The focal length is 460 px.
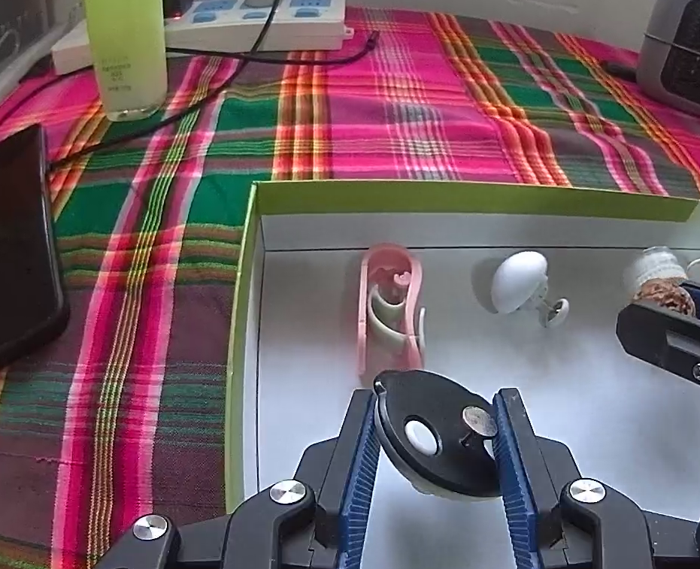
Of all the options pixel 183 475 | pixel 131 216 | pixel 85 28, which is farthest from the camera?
pixel 85 28

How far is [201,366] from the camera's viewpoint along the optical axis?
15.5cm

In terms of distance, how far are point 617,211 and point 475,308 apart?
0.270 feet

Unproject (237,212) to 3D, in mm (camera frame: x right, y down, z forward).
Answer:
(-51, -32, 202)

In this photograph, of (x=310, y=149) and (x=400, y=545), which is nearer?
(x=400, y=545)

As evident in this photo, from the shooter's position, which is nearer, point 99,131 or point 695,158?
point 99,131

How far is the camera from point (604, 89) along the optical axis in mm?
333

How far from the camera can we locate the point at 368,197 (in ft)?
0.557

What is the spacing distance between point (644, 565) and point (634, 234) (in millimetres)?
182

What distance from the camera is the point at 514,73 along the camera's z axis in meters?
0.328

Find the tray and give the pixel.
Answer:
(245, 301)

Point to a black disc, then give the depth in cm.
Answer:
[435, 440], 10.6 cm

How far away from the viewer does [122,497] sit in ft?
0.407

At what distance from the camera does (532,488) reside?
7.3cm

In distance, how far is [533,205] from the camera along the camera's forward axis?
176 millimetres

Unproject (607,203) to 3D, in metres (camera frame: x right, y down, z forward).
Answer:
(0.110, -0.036, 0.176)

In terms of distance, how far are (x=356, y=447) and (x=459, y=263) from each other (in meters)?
0.113

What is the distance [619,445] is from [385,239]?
0.394 feet

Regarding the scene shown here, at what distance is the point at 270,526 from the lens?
0.229 ft
